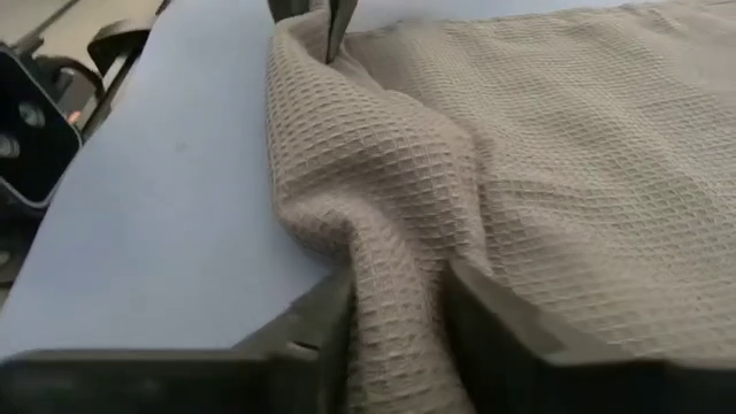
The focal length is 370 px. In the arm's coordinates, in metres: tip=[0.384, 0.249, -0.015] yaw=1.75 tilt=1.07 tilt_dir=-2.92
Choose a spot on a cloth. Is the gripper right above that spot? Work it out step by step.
Cloth: pixel (512, 143)
Going straight down, the gripper lands at: (405, 272)
Gap right in the image ≈ 0.043 m
Gap up in the image ≈ 0.054 m
Image right, in the arm's axes = (cos(yaw), sin(yaw)) = (cos(1.75), sin(1.75)) = (-0.178, 0.984)
Image up, in the arm's axes = (-sin(yaw), cos(yaw)) = (-0.984, -0.178)
Move = gap right × image right + gap up × image up = 0.043 × (-0.178, 0.984) + 0.054 × (-0.984, -0.178) = (-0.061, 0.033) m
Goal = tip + move = (0.384, 0.249) + (-0.061, 0.033) = (0.323, 0.282) m
Distance to move = √((-0.061)² + 0.033²) = 0.069 m
Lined up (within 0.02 m)? 0.069 ≥ 0.02, so no
